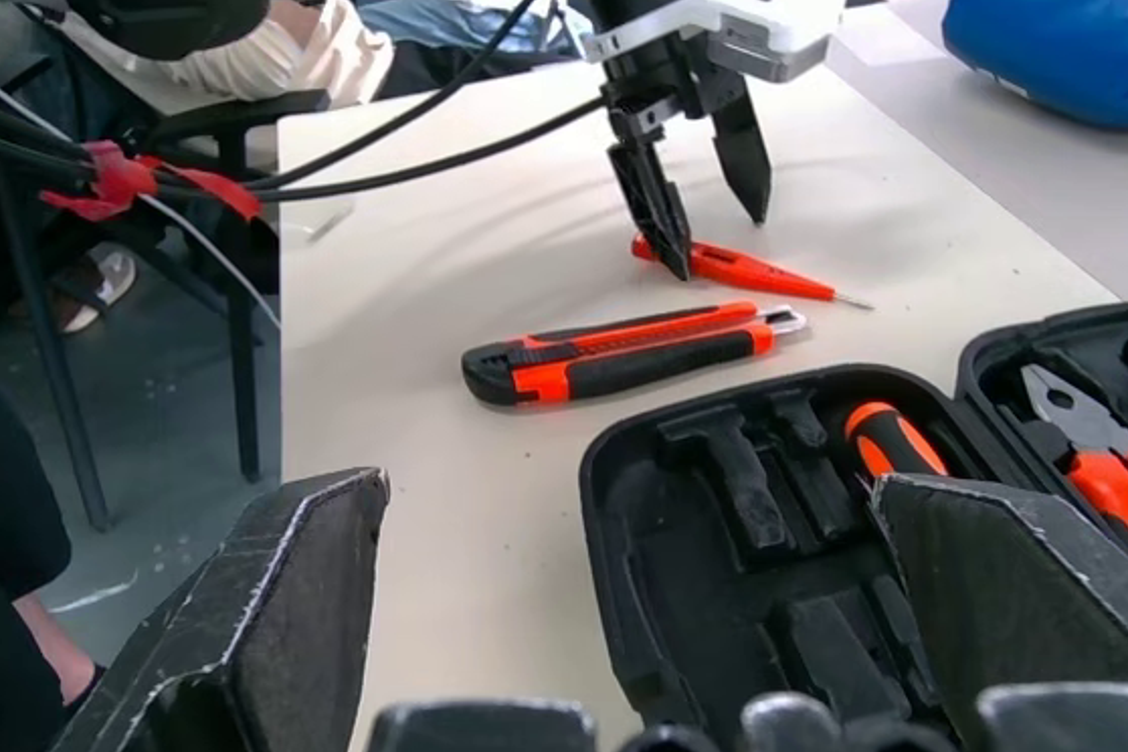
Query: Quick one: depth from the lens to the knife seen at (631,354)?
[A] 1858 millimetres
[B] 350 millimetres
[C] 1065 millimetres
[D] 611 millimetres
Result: B
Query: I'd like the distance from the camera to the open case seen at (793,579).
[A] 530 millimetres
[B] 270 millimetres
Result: B
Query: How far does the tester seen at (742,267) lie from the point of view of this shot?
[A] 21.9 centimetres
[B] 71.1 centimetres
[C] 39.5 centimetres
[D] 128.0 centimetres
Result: C
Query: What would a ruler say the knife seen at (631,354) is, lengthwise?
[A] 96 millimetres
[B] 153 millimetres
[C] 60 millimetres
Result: B
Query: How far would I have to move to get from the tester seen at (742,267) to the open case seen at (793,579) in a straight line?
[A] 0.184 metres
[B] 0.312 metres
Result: A
